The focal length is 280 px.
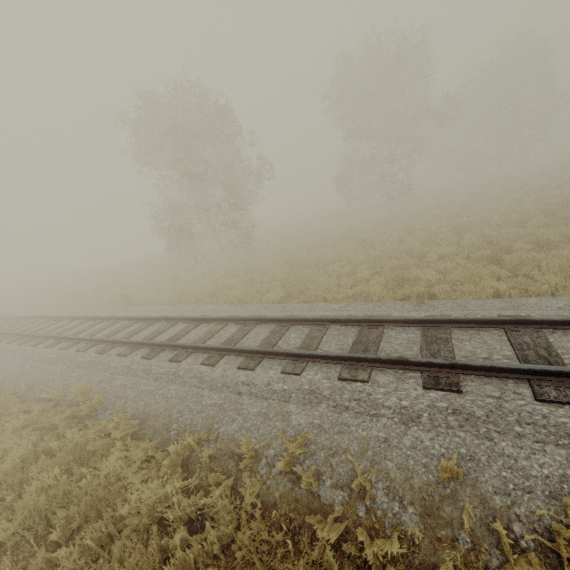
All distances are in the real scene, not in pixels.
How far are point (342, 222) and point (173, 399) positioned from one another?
872 inches

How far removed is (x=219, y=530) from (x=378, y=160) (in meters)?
29.9

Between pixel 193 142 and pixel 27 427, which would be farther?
pixel 193 142

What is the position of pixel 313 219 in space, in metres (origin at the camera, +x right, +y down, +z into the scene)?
(3.30, -7.46, 32.47)

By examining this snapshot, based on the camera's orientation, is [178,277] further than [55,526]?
Yes

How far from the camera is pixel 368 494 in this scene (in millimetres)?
3426

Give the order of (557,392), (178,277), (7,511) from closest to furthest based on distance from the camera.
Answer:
(557,392), (7,511), (178,277)

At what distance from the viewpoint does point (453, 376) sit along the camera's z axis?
14.9 feet

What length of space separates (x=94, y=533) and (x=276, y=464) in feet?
8.40

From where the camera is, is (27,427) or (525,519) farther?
(27,427)

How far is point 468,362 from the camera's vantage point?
14.8 ft

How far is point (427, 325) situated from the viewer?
6082 mm

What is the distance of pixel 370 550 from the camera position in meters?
3.01

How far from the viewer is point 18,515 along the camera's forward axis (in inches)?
174

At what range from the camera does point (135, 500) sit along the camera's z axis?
4.01 meters

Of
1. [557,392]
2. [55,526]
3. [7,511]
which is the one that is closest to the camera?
[557,392]
